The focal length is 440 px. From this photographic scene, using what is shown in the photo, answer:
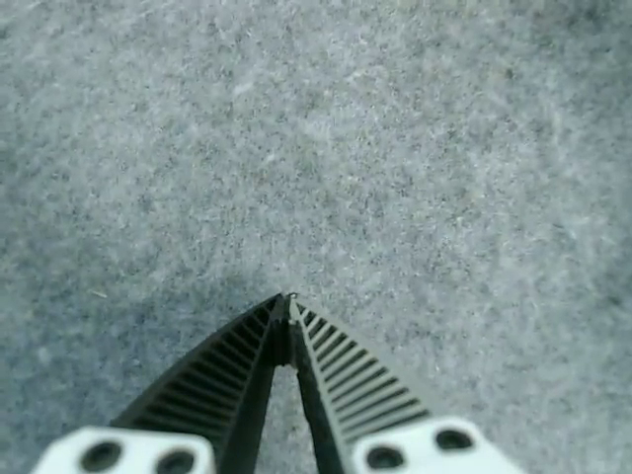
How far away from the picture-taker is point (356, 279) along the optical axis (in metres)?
0.14

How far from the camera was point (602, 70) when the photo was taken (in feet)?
0.46

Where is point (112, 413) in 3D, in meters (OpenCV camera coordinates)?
(-0.061, 0.053, 0.135)

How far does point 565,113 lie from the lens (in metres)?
0.14

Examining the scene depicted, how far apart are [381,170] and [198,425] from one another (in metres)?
0.09

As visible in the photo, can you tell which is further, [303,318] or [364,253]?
[364,253]

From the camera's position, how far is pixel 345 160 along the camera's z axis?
141 millimetres

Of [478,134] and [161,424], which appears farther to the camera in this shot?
[478,134]

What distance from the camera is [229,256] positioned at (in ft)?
0.46

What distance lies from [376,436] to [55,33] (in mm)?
161

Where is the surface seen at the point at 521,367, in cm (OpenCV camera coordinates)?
(6.1, 3.8, 13.1)

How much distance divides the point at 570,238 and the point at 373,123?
69 millimetres

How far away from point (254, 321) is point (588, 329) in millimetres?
98

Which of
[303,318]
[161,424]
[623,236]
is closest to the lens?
[161,424]

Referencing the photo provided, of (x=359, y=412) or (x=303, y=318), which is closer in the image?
(x=359, y=412)

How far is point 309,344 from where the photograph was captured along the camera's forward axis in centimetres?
10.2

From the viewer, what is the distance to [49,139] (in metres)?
0.15

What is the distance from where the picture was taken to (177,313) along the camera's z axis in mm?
137

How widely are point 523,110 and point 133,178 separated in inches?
4.93

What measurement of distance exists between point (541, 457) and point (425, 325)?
0.162ft

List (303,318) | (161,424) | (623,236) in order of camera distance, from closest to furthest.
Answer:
(161,424), (303,318), (623,236)

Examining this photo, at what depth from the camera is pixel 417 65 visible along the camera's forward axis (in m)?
0.14

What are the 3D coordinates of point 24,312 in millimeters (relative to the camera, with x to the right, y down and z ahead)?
(-91, 23, 139)
